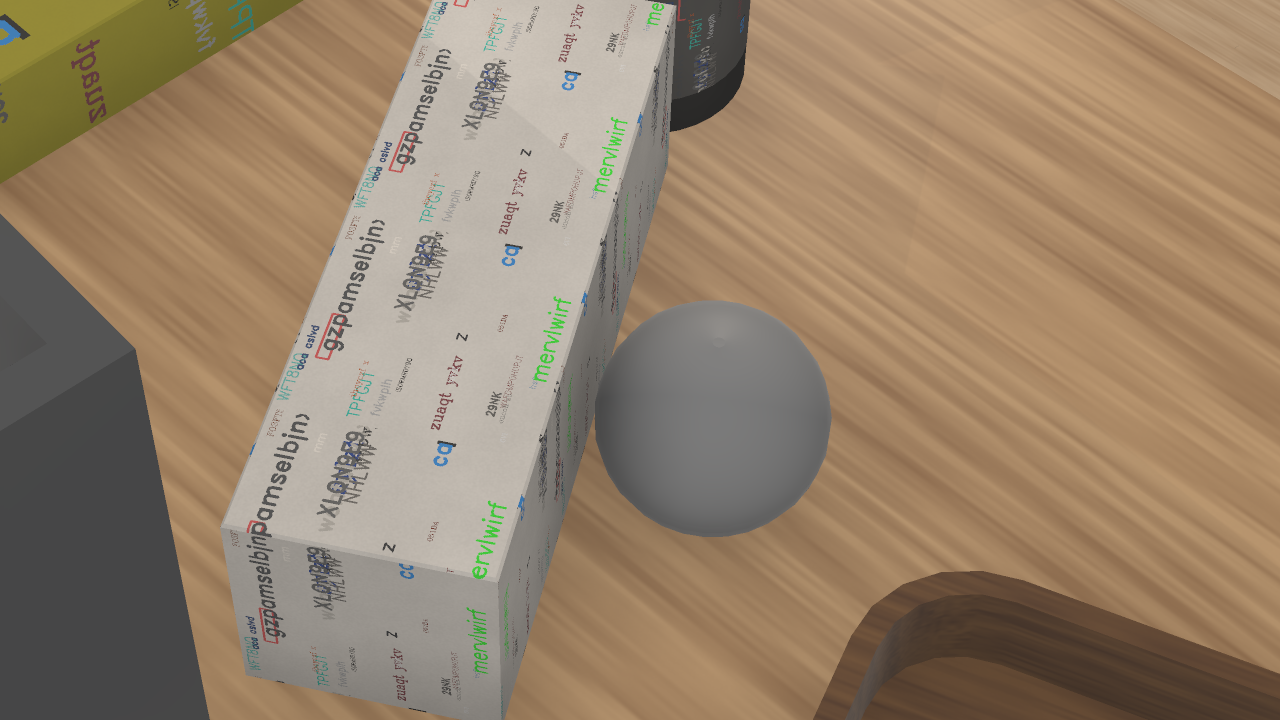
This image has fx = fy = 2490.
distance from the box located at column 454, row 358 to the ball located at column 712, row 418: 7.1 centimetres
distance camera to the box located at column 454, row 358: 66.4 centimetres
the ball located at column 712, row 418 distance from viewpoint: 66.8 centimetres
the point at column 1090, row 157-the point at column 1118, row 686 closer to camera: the point at column 1118, row 686
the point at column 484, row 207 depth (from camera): 69.9 centimetres
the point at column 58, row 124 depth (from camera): 79.9 centimetres
